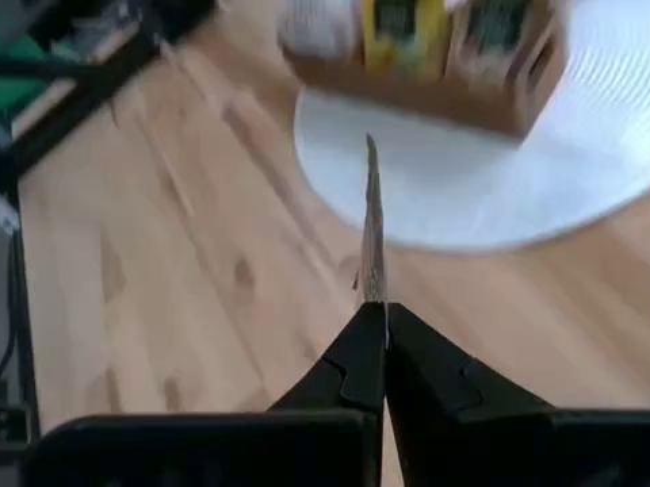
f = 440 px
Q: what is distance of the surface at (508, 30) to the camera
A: 304 mm.
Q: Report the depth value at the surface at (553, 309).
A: 264 mm.
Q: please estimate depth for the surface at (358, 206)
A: 367 mm.
